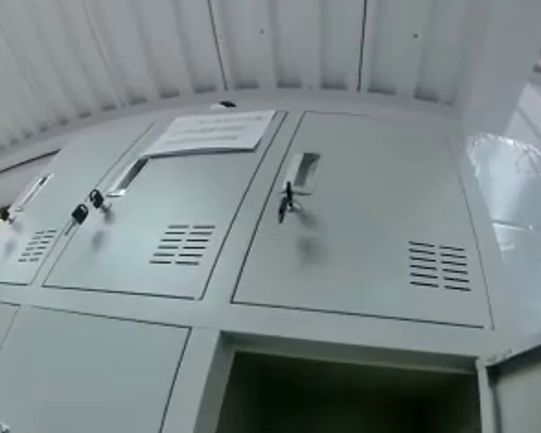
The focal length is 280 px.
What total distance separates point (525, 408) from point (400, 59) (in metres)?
1.613

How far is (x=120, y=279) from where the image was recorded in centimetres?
31.0

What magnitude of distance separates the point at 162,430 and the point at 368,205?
1.031 ft

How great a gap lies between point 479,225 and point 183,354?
1.171 ft

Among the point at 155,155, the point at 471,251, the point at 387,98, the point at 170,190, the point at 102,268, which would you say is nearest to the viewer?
the point at 471,251

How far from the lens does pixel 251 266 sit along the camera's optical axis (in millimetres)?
287

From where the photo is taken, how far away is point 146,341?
0.246 meters

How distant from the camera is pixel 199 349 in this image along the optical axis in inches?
9.07

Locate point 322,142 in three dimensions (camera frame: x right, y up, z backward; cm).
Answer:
(7.7, 11.5, -44.1)

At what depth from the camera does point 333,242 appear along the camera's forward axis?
11.53 inches

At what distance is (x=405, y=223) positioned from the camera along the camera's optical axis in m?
0.298

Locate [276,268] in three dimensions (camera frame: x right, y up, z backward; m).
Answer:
(0.006, -0.051, -0.280)

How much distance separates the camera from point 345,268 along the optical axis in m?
0.267

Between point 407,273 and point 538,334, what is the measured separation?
13.6cm

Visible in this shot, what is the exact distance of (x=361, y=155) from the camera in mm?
405

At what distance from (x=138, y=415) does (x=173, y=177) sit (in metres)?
0.323

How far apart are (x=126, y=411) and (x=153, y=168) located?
36.2 cm

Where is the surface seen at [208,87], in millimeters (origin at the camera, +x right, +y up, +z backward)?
(-364, 745, -1687)

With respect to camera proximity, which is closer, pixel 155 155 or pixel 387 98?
pixel 155 155

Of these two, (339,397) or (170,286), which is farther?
(339,397)

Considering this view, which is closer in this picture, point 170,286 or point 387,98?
point 170,286

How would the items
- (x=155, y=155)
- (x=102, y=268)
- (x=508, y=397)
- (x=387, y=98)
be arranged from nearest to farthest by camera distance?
(x=508, y=397)
(x=102, y=268)
(x=155, y=155)
(x=387, y=98)

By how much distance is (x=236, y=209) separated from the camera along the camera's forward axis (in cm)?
35.6
